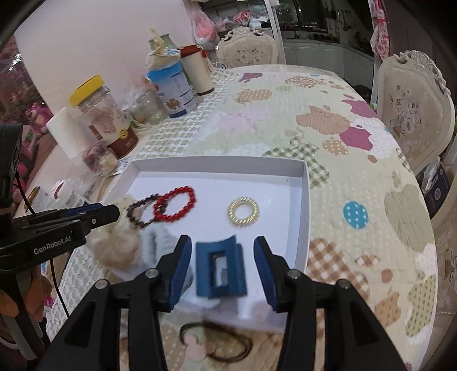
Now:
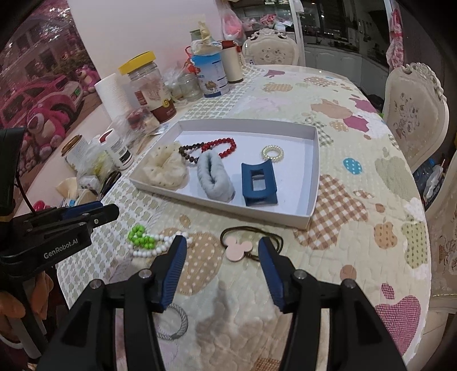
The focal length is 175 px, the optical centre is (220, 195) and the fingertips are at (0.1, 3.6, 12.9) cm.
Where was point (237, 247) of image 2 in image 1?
[198, 349]
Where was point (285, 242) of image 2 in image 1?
[255, 343]
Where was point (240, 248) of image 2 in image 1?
[201, 350]
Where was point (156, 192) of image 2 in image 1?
[111, 266]
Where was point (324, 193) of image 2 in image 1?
[313, 272]
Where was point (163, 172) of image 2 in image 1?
[112, 245]
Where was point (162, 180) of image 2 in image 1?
[111, 256]
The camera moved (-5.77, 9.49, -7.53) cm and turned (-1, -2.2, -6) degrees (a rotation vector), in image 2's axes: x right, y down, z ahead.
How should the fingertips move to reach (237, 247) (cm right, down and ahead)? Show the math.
In image 1: (198, 349)
Lens distortion: too large to triangulate
Depth by eye ≈ 21.5 cm
Right of the camera ≈ 2.2 cm
Down from the camera ≈ 6.7 cm
From the fingertips = (right, down, depth) - fingertips = (2.2, 6.7, 21.5) - (0.1, 3.6, 12.9) = (2.1, 3.1, 8.6) cm
Is that point where the fingertips would close? no
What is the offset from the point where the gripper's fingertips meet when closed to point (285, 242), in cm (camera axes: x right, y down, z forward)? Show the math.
In image 1: (255, 343)
Lens distortion: too large to triangulate
Depth by eye ≈ 20.8 cm
Right of the camera ≈ 8.4 cm
Down from the camera ≈ 6.0 cm
From the fingertips = (right, down, depth) - fingertips = (8.4, 6.0, 20.8) - (0.1, 3.6, 12.9) = (8.3, 2.4, 7.9) cm
Is that point where the fingertips would close? no
